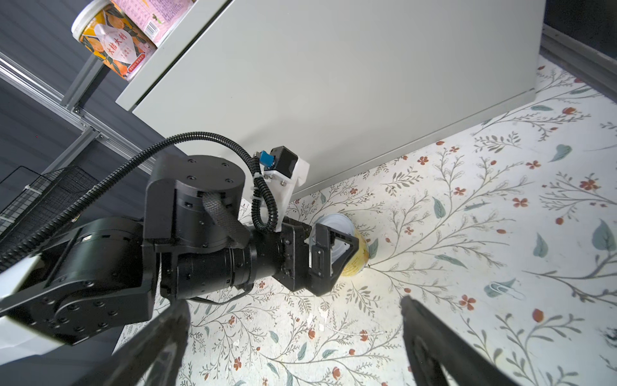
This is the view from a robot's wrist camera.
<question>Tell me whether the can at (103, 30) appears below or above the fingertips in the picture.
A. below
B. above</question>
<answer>B</answer>
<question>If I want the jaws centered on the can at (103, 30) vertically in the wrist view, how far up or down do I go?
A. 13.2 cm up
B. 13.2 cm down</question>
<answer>A</answer>
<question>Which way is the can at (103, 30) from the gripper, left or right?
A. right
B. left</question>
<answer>B</answer>
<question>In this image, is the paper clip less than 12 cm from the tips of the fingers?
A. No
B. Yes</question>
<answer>A</answer>
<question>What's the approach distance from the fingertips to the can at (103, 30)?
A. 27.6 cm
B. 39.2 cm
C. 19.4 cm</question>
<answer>A</answer>
